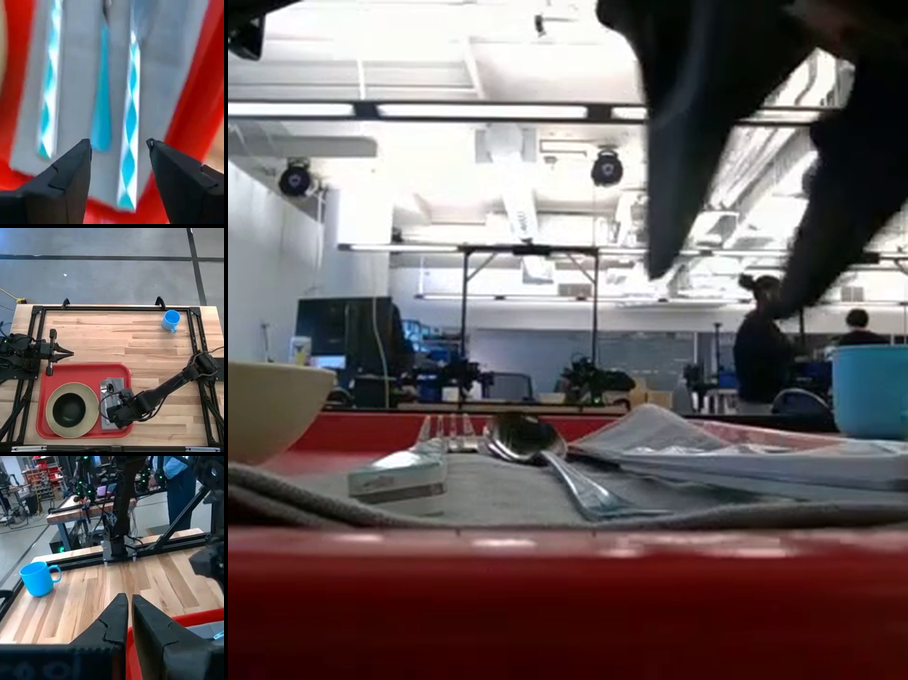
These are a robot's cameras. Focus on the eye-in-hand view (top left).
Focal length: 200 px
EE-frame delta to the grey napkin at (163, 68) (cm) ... right 3.1, then up 3.5, then forward 4.7
